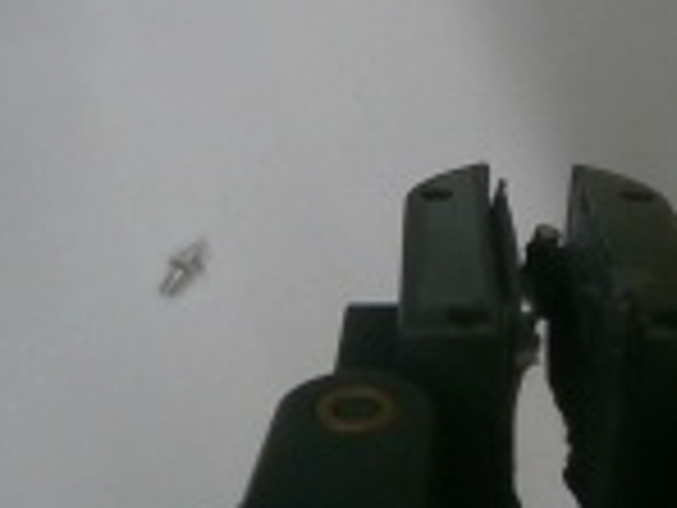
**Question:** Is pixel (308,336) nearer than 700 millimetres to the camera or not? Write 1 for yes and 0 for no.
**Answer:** 1

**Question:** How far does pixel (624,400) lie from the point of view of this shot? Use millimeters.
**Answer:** roughly 75 millimetres

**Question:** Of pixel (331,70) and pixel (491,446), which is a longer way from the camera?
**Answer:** pixel (331,70)

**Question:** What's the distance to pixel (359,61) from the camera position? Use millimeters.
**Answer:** roughly 298 millimetres

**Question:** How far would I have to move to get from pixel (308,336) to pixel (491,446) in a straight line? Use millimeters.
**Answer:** roughly 220 millimetres

